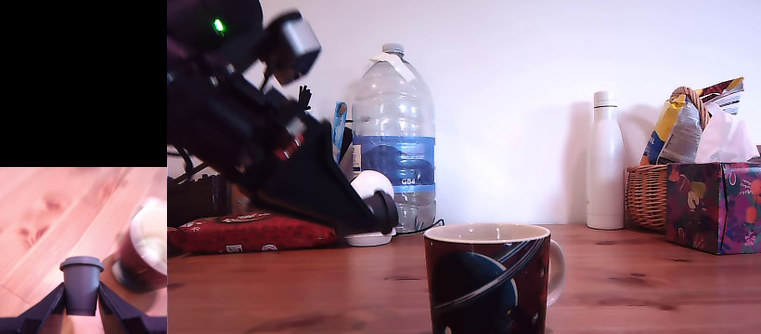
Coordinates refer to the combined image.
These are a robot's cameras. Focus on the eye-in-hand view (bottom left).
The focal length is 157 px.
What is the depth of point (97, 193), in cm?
28.5
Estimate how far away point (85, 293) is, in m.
0.11
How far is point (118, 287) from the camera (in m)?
0.21
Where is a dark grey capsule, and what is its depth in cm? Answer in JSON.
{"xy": [81, 285], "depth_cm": 10.9}
